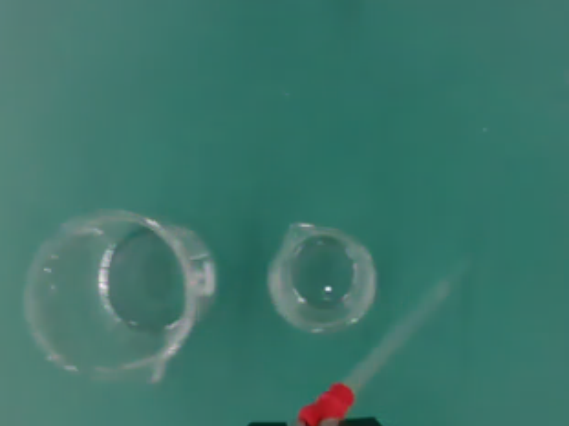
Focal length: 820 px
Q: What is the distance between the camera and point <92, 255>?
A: about 543 mm
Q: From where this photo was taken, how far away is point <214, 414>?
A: about 538 mm
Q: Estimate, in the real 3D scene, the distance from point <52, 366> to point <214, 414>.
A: about 111 mm
